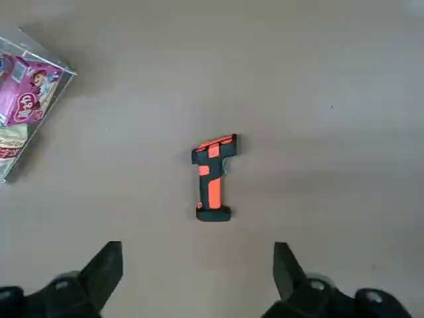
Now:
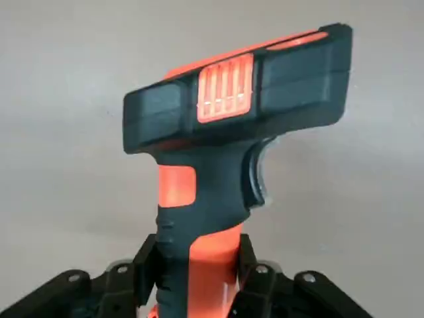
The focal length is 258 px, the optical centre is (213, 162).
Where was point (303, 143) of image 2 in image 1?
[330, 134]
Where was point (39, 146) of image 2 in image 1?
[161, 170]
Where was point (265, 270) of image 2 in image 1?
on the gripper
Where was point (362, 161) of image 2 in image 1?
[372, 138]
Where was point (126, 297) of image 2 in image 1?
on the gripper
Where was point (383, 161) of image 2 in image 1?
[386, 135]
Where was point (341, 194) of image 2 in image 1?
[363, 163]
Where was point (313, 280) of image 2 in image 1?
on the gripper
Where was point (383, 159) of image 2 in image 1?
[386, 134]
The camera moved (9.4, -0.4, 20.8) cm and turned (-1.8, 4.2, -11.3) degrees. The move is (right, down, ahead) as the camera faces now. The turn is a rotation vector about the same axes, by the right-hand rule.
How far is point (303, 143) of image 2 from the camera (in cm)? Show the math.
Same point in image 1: (330, 134)
Lens distortion: small
Corrected for the turn = (330, 134) rotated by (1.8, -4.2, 11.3) degrees = (312, 148)
Shift in x = 312 - 303 = 9 px, too small to triangulate
Depth by eye ≈ 38.0 cm
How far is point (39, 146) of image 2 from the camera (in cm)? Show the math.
Same point in image 1: (161, 170)
Lens distortion: small
Corrected for the turn = (161, 170) rotated by (1.8, -4.2, 11.3) degrees = (141, 150)
Shift in x = 141 - 39 = 102 px
Pixels from centre = 141 - 213 = -72 px
Depth = (focal length * move right - pixels from centre * move ahead) / shift = (258 * 9.4 - (-72) * 20.8) / 102 = (2425.2 - (-1497.6)) / 102 = 3922.8 / 102 = 38.5 cm
